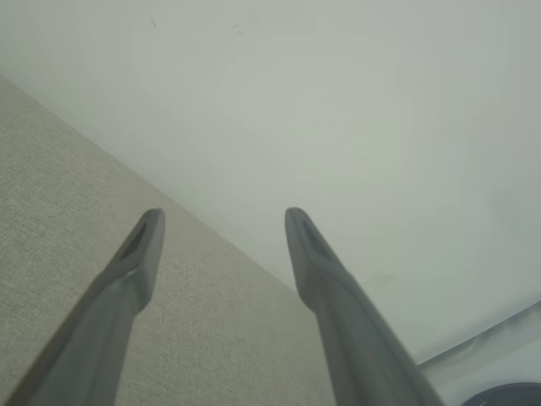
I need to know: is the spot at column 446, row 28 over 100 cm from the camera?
No
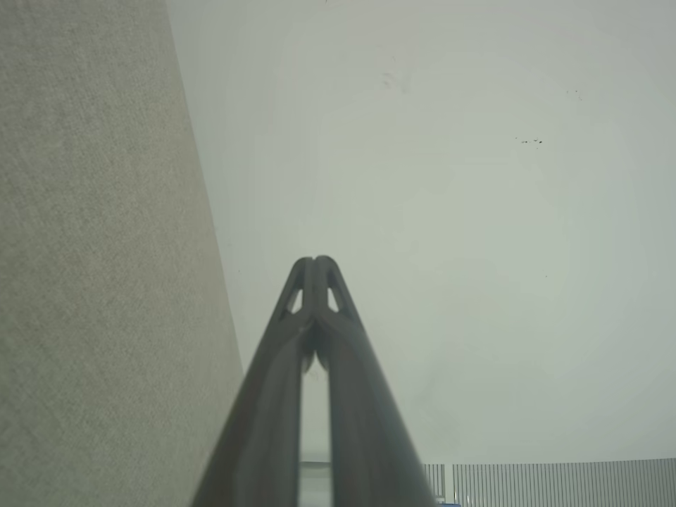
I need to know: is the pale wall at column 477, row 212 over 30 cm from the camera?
Yes
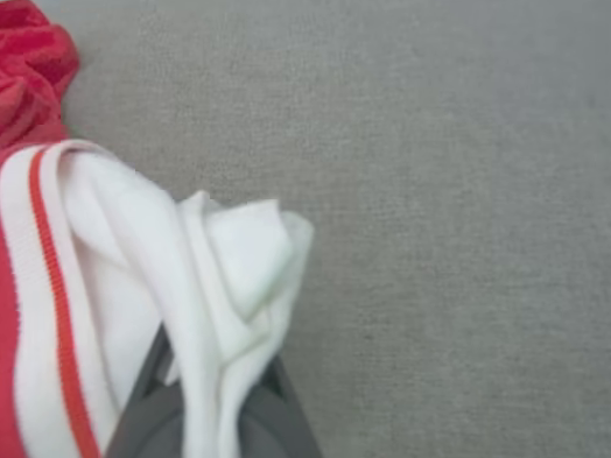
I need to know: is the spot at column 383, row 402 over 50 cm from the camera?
No
